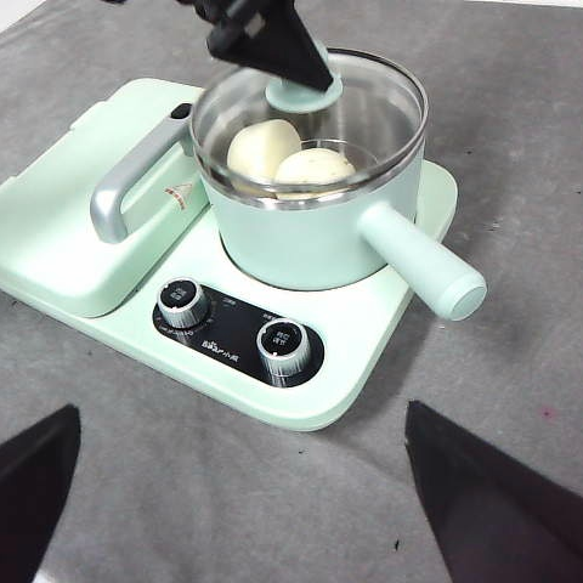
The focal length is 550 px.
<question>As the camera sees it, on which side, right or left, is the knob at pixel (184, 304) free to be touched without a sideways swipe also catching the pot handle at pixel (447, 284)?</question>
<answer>Left</answer>
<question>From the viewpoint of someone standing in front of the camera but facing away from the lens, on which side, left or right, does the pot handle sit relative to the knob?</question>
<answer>Right</answer>
